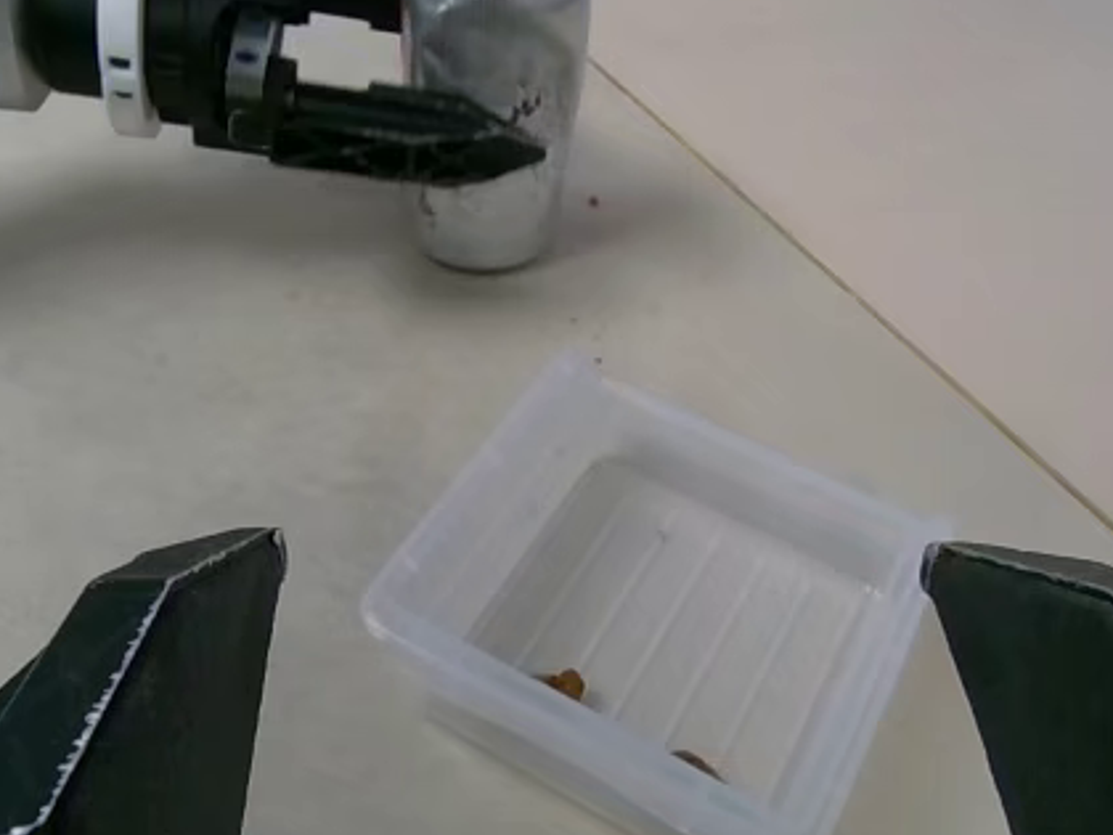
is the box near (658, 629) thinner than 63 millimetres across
No
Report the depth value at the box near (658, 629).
That's 0.253 metres.
